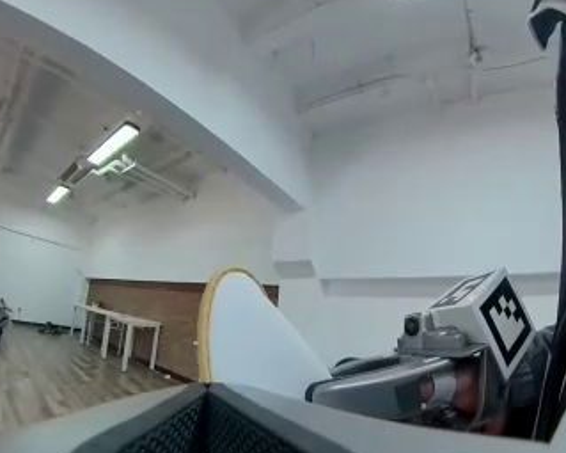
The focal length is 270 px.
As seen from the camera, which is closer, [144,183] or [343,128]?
[343,128]

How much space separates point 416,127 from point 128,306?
489.9cm

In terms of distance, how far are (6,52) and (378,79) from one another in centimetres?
391.3

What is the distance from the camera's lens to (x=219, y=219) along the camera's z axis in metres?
3.55

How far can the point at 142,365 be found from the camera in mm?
3446

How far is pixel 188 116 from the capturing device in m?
1.44

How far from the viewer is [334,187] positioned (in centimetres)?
277.1

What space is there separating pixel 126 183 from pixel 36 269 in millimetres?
2911

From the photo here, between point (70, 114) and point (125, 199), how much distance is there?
220.1 centimetres

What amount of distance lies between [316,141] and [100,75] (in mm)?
2347

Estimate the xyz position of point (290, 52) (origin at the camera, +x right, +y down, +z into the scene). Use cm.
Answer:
(13.7, -159.6, 233.3)

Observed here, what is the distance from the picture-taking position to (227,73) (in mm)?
1833

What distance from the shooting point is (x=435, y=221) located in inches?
88.72

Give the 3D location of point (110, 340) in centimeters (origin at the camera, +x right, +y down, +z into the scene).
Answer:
(-308.0, 210.8, 393.6)

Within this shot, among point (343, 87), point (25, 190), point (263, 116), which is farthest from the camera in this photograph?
point (25, 190)

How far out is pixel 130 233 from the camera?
177.68 inches

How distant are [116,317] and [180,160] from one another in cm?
265.0

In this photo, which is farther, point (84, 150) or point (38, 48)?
point (84, 150)

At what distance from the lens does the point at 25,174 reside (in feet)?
13.18

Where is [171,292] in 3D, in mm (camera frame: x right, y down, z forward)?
(-1643, 985, 3670)

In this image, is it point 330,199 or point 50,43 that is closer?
point 50,43

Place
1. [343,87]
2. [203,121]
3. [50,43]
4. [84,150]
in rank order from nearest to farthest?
[50,43]
[203,121]
[343,87]
[84,150]

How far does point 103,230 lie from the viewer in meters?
5.06
